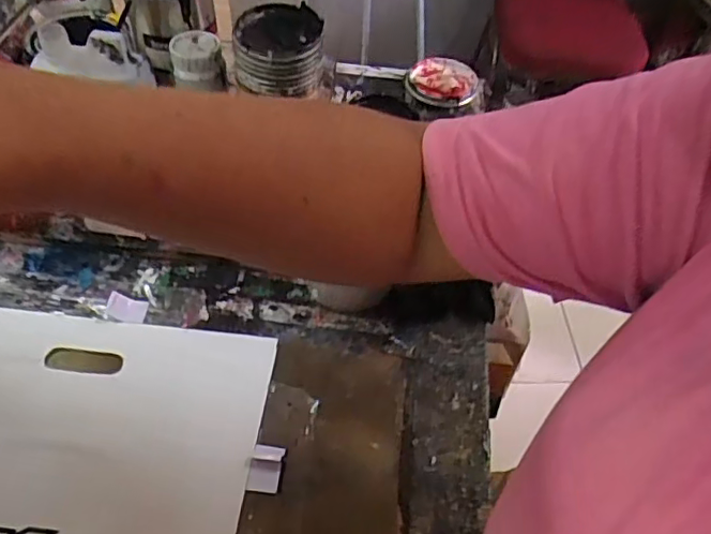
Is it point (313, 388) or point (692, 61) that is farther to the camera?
point (313, 388)

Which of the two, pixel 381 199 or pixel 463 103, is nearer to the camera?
pixel 381 199

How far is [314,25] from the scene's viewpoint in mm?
727

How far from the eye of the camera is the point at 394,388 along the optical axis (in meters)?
0.59

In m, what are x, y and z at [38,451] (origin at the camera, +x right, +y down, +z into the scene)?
(-0.274, 0.159, 0.531)

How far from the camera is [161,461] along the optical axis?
0.53 meters

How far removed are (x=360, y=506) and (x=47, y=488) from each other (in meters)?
0.26

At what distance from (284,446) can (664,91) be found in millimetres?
409

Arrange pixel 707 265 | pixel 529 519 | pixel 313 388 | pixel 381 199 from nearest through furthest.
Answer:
pixel 707 265, pixel 381 199, pixel 529 519, pixel 313 388

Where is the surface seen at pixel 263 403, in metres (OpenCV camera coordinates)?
(-0.084, 0.126, 0.567)

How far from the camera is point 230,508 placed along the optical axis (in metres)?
0.51

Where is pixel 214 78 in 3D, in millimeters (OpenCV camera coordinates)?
(-174, -233, 763)

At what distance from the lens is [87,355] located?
59.2 cm

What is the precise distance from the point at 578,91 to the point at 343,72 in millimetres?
653

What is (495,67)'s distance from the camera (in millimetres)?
2114

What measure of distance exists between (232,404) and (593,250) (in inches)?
15.05

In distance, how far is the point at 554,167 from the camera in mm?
285

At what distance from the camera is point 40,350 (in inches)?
23.24

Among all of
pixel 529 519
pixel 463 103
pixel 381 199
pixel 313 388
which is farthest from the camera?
pixel 463 103

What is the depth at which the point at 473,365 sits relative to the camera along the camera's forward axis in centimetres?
60.6

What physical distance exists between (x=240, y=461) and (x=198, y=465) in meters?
0.04

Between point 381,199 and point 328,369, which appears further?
point 328,369

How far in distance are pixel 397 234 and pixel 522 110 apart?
0.09 m
